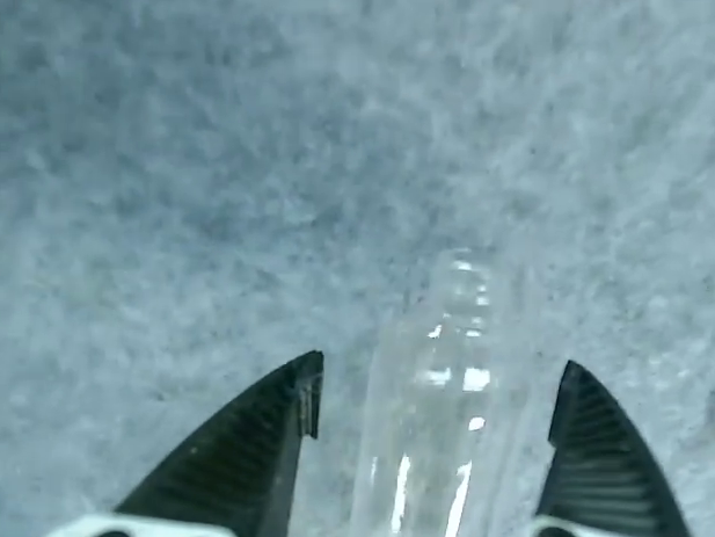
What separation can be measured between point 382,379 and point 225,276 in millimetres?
53

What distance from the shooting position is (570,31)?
0.119 metres

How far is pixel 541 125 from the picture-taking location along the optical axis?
0.126m

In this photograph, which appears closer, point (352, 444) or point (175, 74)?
point (175, 74)

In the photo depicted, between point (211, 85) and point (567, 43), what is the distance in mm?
84

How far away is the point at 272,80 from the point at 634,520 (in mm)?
114

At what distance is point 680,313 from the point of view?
0.141 m

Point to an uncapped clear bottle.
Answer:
(442,412)

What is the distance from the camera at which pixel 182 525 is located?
75 millimetres

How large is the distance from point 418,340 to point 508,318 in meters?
0.026

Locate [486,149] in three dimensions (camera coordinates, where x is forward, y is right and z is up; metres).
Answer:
(0.129, 0.032, 0.030)

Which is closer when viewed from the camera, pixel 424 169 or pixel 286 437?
pixel 286 437

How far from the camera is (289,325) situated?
0.148 m

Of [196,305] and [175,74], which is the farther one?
[196,305]

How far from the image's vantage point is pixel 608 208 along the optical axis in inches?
5.21

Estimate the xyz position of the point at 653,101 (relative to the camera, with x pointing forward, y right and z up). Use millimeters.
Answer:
(123, 70, 40)

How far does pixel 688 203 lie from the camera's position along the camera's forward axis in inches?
5.15

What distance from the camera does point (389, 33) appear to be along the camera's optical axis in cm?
12.1
